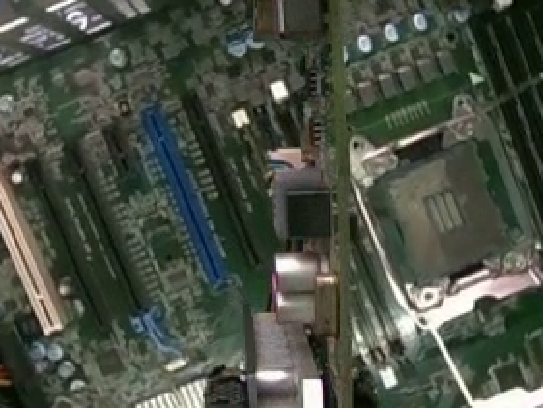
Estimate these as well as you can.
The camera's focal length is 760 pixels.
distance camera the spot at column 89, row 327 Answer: 37.5 centimeters.
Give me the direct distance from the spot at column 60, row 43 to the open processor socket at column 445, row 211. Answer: 20.1 centimeters.
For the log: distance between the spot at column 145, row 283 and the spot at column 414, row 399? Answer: 14.7 centimeters.
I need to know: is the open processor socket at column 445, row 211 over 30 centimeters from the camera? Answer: Yes.
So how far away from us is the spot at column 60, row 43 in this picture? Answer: 34.2 centimeters.
